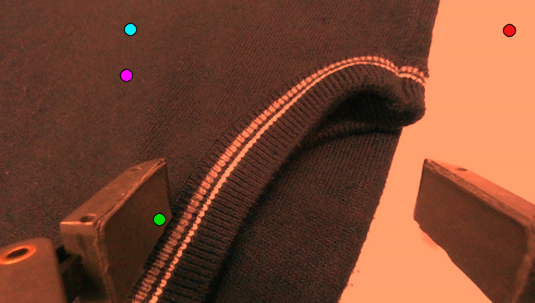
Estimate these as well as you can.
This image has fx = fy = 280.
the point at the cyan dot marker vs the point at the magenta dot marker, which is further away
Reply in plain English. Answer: That's the point at the cyan dot marker.
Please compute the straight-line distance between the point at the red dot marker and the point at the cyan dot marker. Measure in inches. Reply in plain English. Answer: 7.8 inches or so.
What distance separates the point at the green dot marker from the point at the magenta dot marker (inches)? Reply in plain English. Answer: Just about 3.2 inches.
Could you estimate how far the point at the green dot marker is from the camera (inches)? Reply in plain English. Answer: Somewhere near 3.2 inches.
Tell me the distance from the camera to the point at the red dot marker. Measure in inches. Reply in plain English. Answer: 5.4 inches, roughly.
